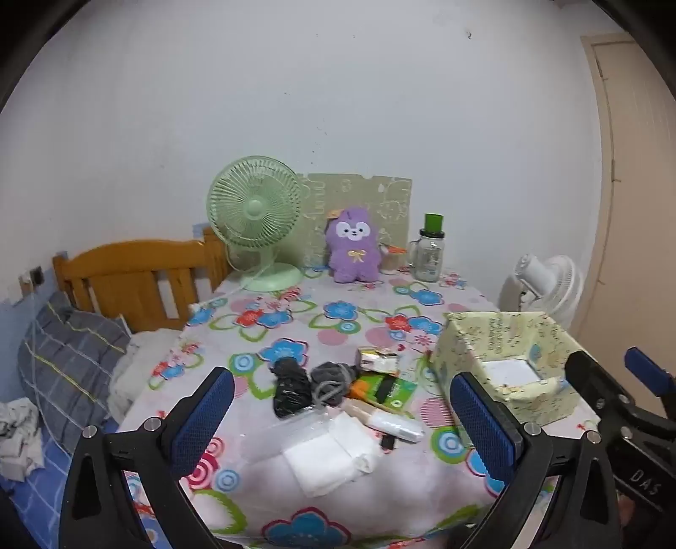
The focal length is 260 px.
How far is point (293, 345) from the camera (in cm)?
42.1
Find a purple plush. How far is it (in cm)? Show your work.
Pixel: (350, 235)
Endpoints: (329, 248), (377, 242)
Size in the image = sqrt((377 - 329)^2 + (248 - 242)^2) = 48 px
Actual size: about 12.9 cm
Depth = focal length * actual size / size in the image = 260 * 12.9 / 48 = 69.9 cm
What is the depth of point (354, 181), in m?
0.709
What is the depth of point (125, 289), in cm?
71.0
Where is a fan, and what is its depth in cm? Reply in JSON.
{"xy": [254, 197], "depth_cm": 49.2}
